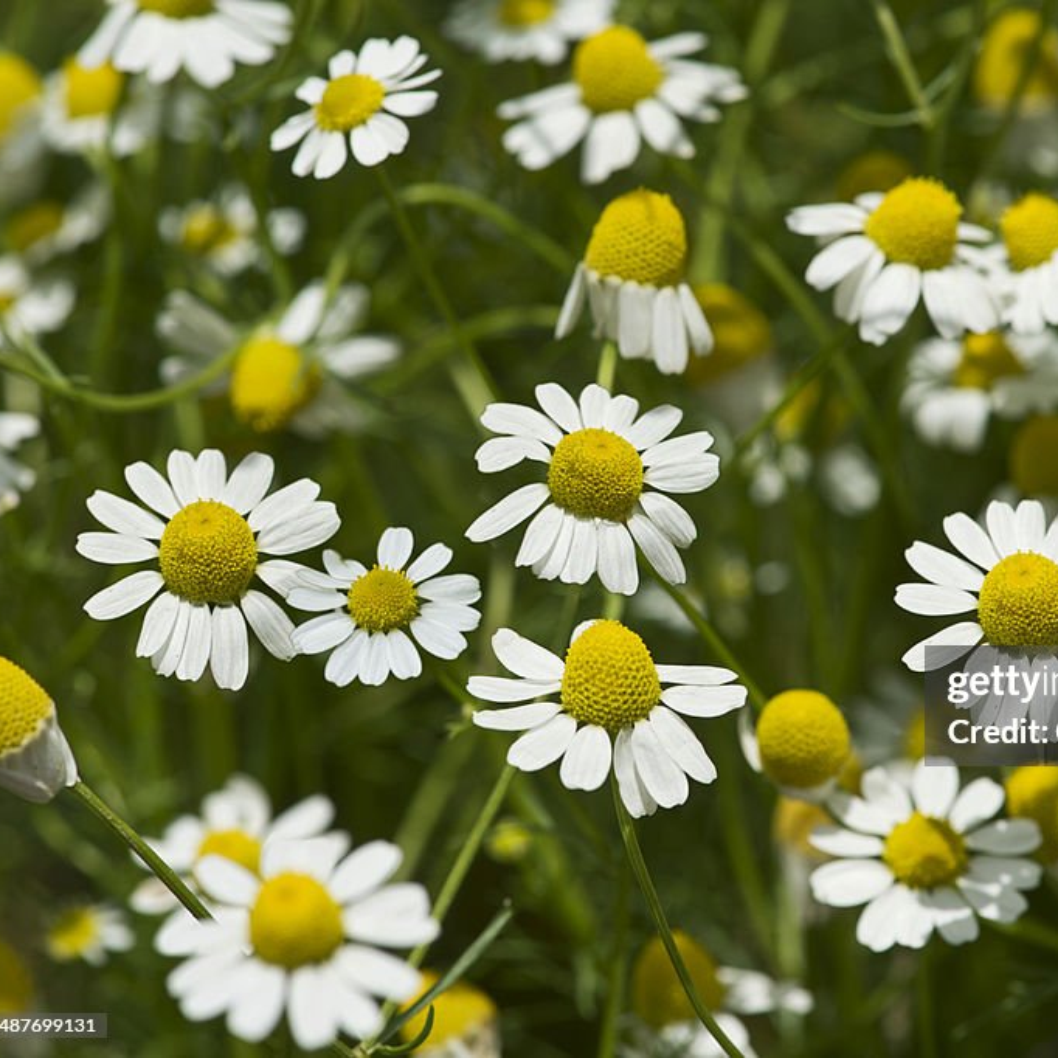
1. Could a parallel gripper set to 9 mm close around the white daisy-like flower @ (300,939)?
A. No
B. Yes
A
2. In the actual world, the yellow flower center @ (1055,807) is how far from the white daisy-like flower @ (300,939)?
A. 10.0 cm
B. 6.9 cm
B
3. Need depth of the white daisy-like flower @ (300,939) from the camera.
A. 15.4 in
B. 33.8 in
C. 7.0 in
C
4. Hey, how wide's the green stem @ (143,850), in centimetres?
0.1 cm
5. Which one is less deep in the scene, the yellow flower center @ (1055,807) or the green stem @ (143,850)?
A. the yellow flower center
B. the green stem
B
